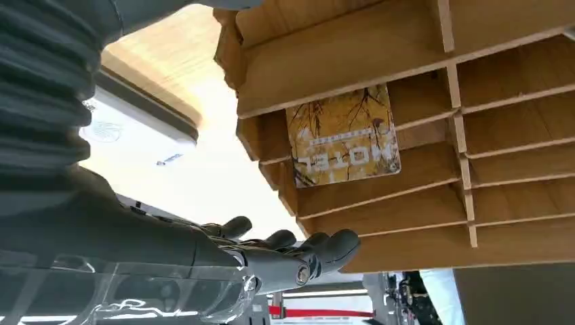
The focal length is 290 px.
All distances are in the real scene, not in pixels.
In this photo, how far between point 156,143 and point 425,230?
0.796 ft

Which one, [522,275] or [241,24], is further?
[522,275]

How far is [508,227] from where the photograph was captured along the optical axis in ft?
0.619

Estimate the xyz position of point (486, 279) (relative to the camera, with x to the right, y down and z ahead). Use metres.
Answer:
(0.177, 0.102, 0.258)

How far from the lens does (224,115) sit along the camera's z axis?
285 millimetres

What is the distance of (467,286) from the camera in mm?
261

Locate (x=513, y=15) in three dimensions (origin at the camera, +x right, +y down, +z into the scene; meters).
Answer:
(0.090, -0.060, 0.115)

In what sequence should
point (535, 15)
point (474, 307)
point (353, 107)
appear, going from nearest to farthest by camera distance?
point (535, 15)
point (353, 107)
point (474, 307)

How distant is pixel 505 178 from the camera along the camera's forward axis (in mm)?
154

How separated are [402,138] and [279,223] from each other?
434mm

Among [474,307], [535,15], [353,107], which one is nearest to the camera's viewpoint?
[535,15]

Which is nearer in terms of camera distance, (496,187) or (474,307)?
(496,187)

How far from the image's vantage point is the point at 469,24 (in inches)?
4.80

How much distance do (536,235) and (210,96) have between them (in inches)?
10.26

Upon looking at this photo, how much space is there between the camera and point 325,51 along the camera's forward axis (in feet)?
0.502

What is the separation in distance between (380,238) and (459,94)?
4.96 inches

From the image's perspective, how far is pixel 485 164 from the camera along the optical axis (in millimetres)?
162

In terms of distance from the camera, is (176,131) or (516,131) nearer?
(516,131)

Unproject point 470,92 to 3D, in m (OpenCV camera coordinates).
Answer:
(0.086, -0.034, 0.137)

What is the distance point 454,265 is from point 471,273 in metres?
0.099

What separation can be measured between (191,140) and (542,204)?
0.884 feet

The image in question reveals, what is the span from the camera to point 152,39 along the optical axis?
212mm

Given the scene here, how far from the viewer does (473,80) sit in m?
0.139
